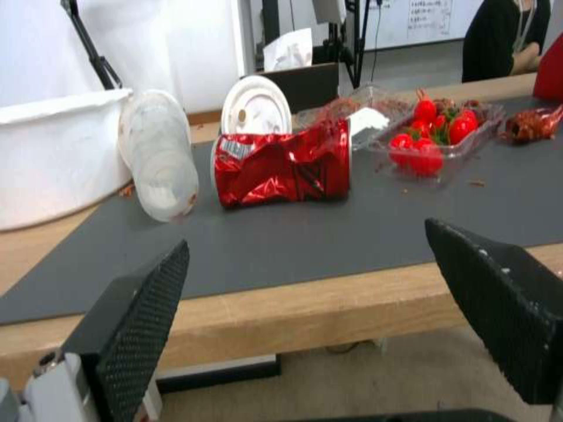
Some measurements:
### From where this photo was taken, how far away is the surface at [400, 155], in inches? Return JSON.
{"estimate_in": 11.6}

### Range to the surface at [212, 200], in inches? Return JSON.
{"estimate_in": 12.6}

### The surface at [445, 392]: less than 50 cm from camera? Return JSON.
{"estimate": false}

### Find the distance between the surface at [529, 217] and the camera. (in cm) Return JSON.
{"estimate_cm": 22.1}

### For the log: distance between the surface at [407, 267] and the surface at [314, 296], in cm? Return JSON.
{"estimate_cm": 6.6}

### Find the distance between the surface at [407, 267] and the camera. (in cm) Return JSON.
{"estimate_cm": 19.1}

